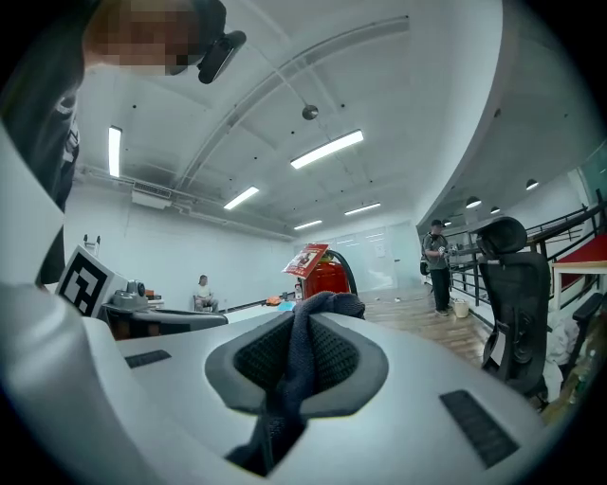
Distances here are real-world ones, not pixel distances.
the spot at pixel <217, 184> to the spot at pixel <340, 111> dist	3.6 meters.
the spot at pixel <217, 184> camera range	3.6 meters.
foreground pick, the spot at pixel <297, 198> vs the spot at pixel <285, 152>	The spot at pixel <285, 152>.
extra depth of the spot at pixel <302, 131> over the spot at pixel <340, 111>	0.4 meters.
